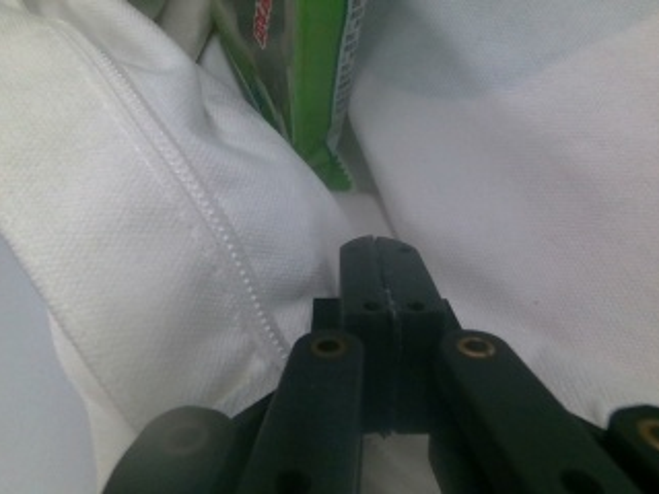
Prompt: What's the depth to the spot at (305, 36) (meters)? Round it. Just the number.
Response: 0.10

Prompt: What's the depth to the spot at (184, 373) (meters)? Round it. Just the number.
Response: 0.08

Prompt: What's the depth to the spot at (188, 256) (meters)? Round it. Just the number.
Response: 0.08

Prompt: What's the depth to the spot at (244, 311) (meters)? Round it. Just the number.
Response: 0.08

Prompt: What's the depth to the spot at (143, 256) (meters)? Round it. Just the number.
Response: 0.08

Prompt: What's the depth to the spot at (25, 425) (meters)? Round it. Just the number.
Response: 0.15

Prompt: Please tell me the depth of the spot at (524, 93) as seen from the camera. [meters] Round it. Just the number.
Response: 0.11

